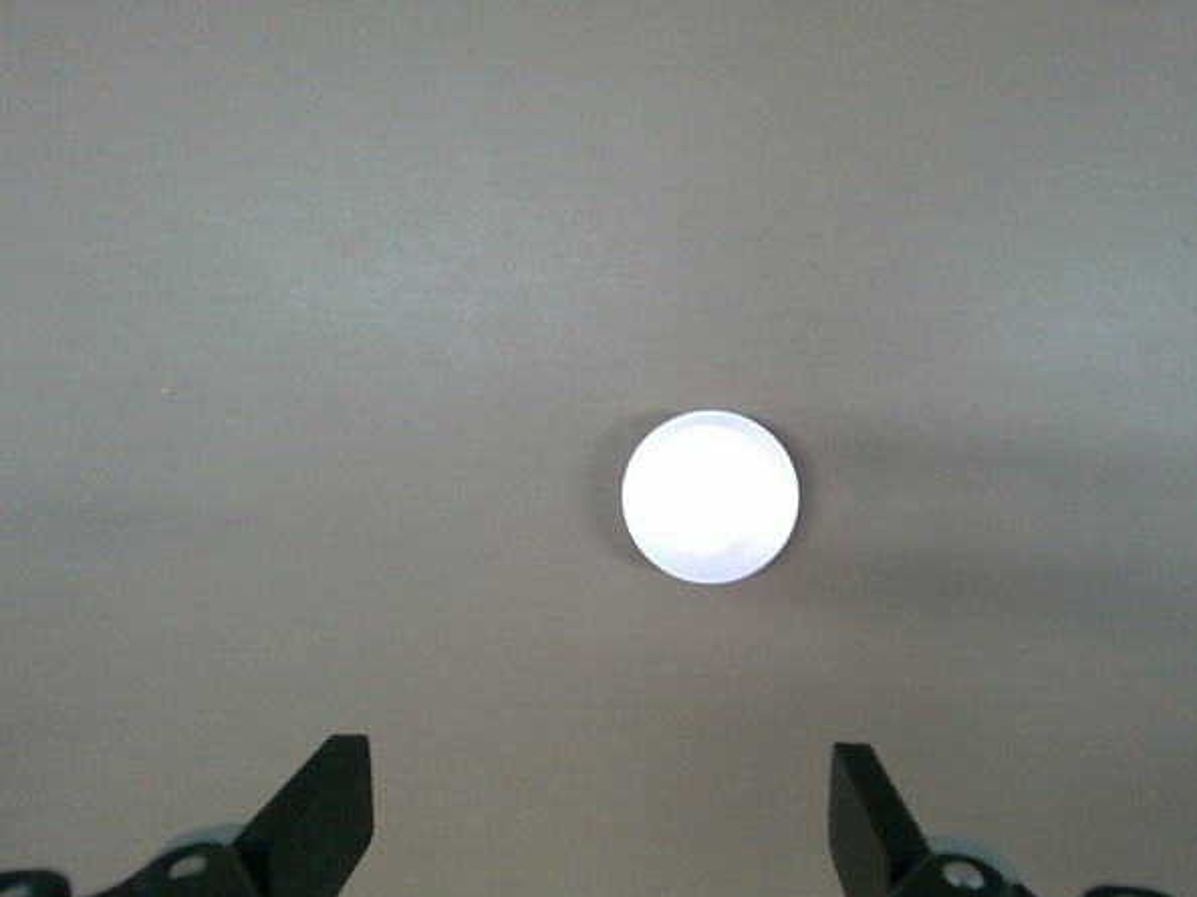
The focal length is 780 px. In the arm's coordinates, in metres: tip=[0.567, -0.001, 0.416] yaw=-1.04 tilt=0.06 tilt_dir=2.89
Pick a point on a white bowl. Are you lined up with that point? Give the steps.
White bowl: at (710, 496)
Where the gripper would land: (661, 503)
Gap right in the picture ≈ 0.036 m
Gap up in the picture ≈ 0.003 m
Picture right, in the arm's axes = (cos(yaw), sin(yaw)) = (cos(-1.04), sin(-1.04)) = (0.506, -0.862)
Picture up, in the arm's axes = (-sin(yaw), cos(yaw)) = (0.862, 0.506)
Move = gap right × picture right + gap up × picture up = 0.036 × (0.506, -0.862) + 0.003 × (0.862, 0.506) = (0.021, -0.030) m
Goal = tip + move = (0.567, -0.001) + (0.021, -0.030) = (0.588, -0.031) m
Length of the move = √(0.021² + (-0.030)²) = 0.037 m
Lined up (within 0.02 m)? 0.037 ≥ 0.02, so no
